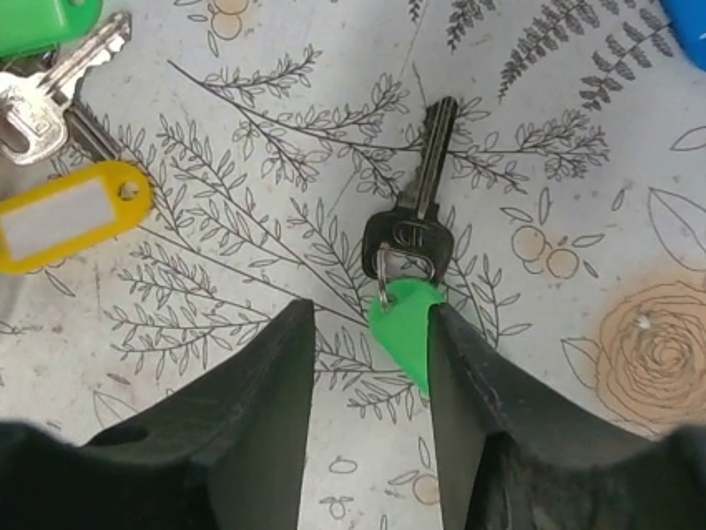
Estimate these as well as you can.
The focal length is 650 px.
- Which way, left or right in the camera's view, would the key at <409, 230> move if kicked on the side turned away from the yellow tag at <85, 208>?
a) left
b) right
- a
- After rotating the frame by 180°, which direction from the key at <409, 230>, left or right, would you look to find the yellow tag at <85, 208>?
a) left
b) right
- b
